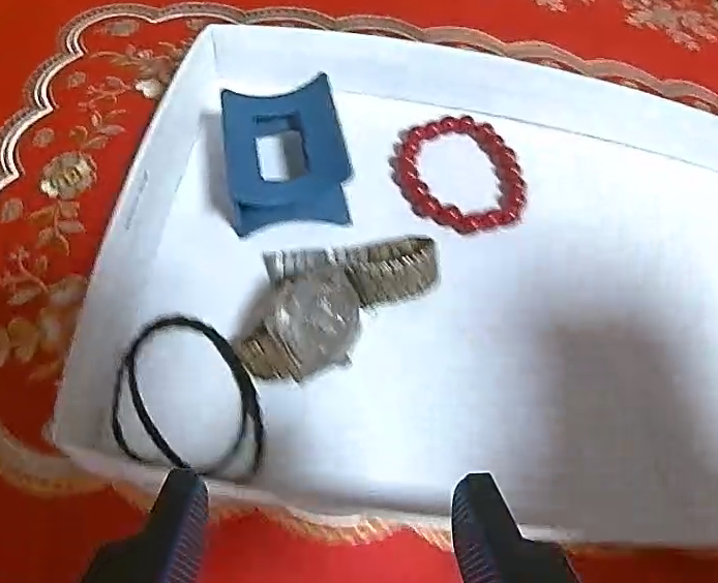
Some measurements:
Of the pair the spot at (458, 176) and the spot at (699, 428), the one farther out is the spot at (458, 176).
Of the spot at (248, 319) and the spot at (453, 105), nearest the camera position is the spot at (248, 319).
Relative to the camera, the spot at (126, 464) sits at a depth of 177mm.
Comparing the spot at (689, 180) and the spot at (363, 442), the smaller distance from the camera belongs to the spot at (363, 442).
